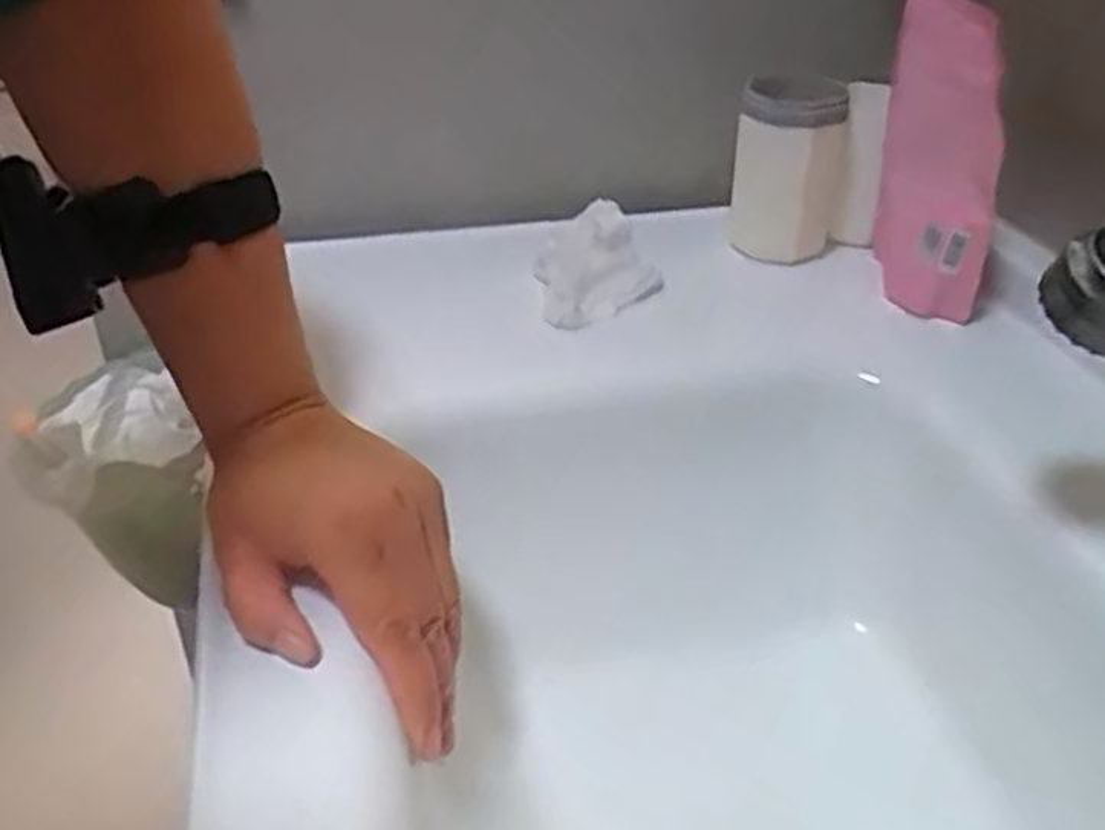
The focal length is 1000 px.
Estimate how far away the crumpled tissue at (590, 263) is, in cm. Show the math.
Endpoints: (544, 319), (645, 257)
Real size ≈ 7.5 cm
Size in the image = sqrt((645 - 544)^2 + (319 - 257)^2) = 119 px
Distance from the camera = focal length * real size / size in the image = 1000 * 7.5 / 119 = 63.0 cm
